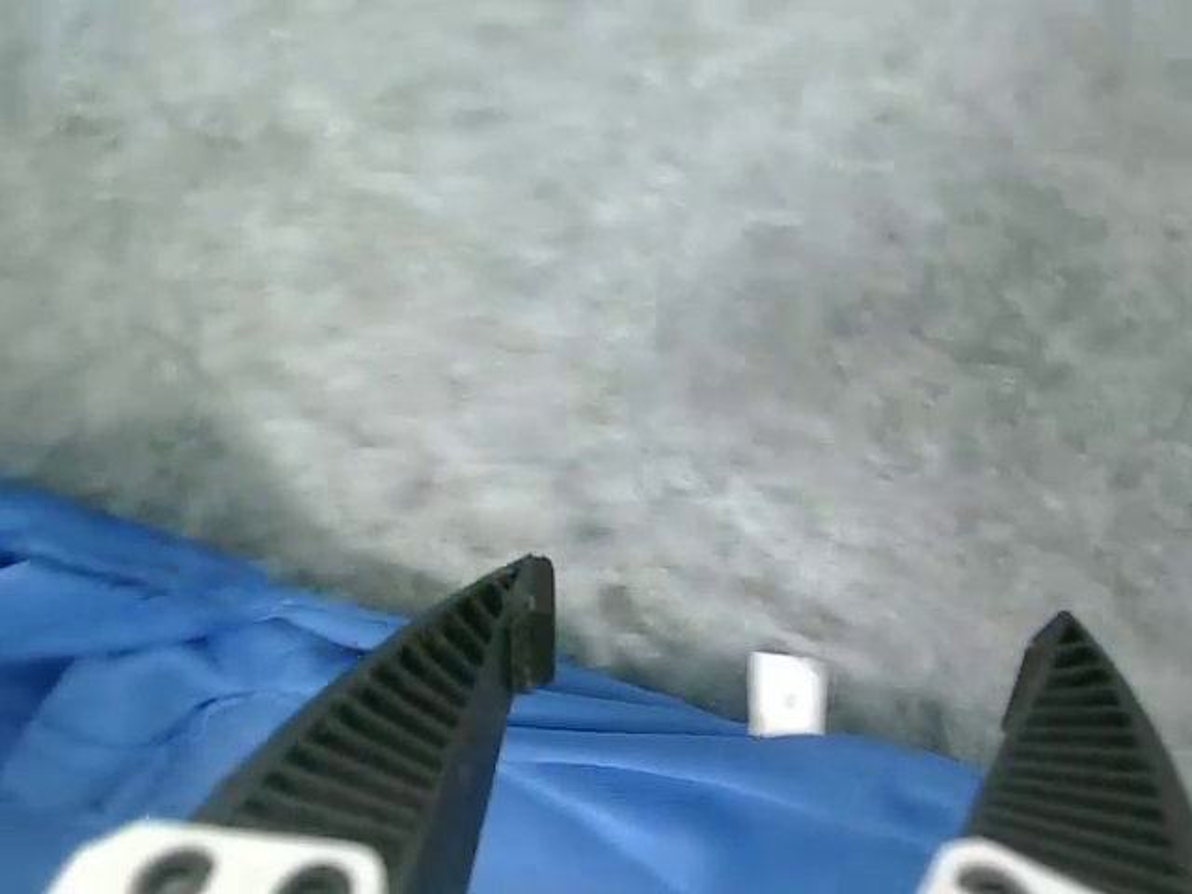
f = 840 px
(1) If the robot picked up the small white tag, would it need to carry it left or right to reach the blue shirt at pixel (196, 717)?
Solution: left
(2) Please say whether the small white tag is narrow enough for gripper fingers that open to 0.029 m. True or false?
Solution: true
